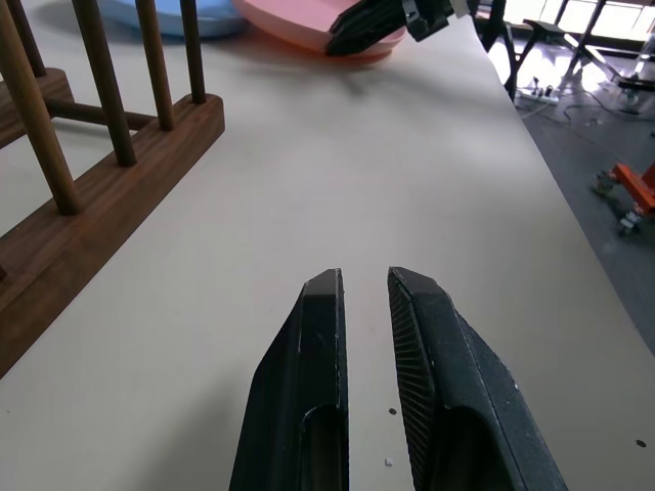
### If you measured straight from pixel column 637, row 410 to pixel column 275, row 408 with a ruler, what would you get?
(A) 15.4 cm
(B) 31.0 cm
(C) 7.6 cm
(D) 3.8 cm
A

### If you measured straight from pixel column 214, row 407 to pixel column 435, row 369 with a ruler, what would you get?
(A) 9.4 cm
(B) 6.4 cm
A

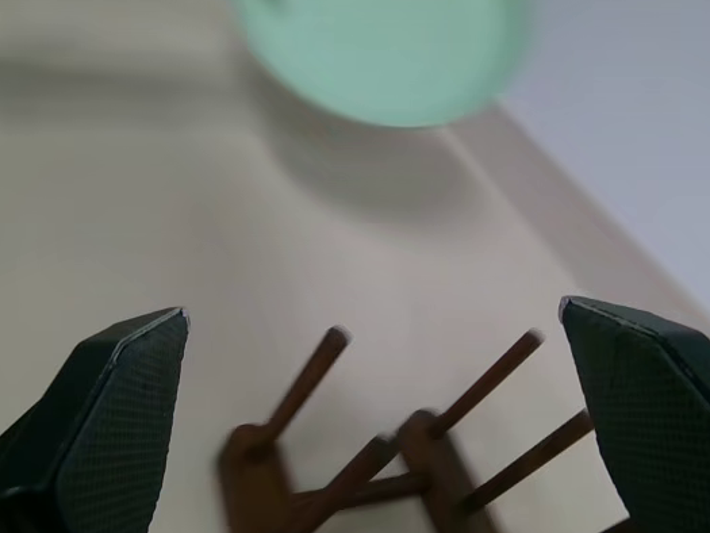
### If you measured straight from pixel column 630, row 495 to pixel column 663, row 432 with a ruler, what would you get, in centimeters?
1.5 cm.

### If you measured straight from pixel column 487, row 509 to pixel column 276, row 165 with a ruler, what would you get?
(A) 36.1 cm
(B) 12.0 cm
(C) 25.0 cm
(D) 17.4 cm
C

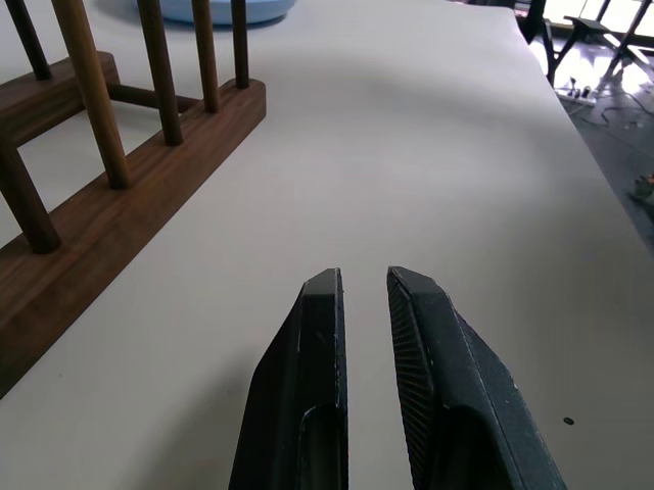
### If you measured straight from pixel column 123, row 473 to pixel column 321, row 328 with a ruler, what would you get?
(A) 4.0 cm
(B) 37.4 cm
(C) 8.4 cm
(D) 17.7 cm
C

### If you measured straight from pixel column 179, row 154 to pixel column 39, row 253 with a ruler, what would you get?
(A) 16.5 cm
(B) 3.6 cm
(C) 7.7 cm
C

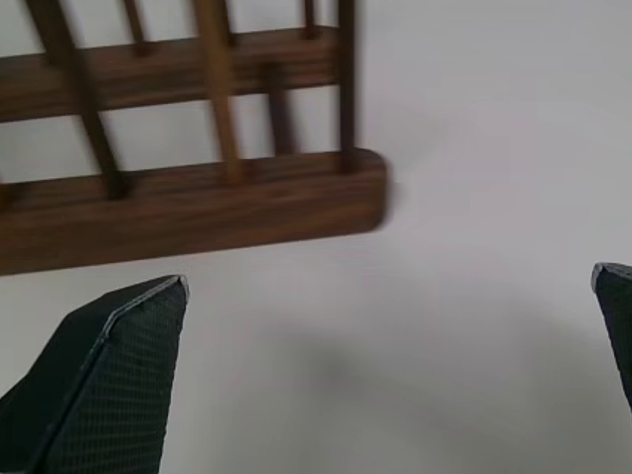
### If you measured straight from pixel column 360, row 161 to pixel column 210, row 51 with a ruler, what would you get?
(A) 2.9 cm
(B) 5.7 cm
B

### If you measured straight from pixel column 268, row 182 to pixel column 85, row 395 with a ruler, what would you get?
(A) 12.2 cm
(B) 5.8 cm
A

